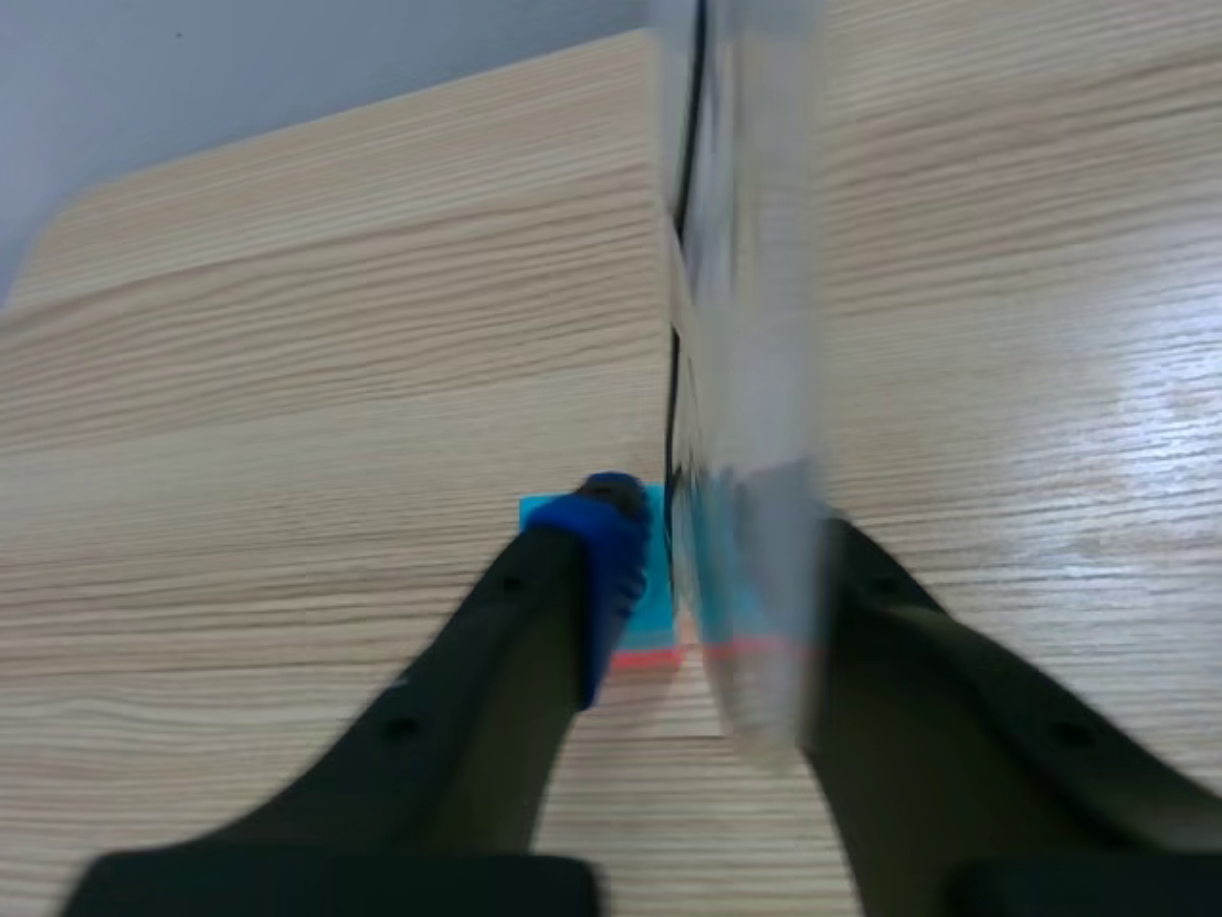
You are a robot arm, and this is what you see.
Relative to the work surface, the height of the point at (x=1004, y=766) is nine centimetres.
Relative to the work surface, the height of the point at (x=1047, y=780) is ten centimetres.
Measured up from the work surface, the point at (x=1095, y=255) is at zero centimetres.
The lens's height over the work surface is nineteen centimetres.
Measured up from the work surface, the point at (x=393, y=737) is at eleven centimetres.
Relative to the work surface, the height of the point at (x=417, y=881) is thirteen centimetres.
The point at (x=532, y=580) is eight centimetres above the work surface.
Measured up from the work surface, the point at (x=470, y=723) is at eleven centimetres.
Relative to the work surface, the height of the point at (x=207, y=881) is fourteen centimetres.
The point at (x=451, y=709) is eleven centimetres above the work surface.
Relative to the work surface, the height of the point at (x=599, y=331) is zero centimetres.
